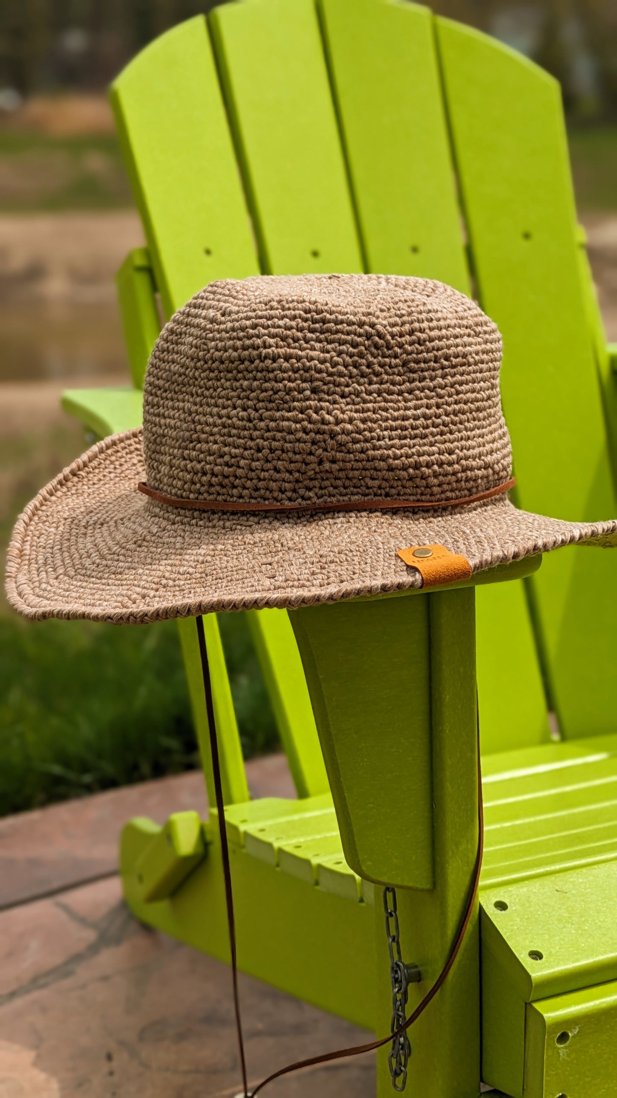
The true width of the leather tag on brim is 0.019 metres.
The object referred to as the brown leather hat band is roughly 0.188 metres long.
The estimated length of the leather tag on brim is 0.034 metres.
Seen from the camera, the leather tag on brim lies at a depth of 0.875 metres.
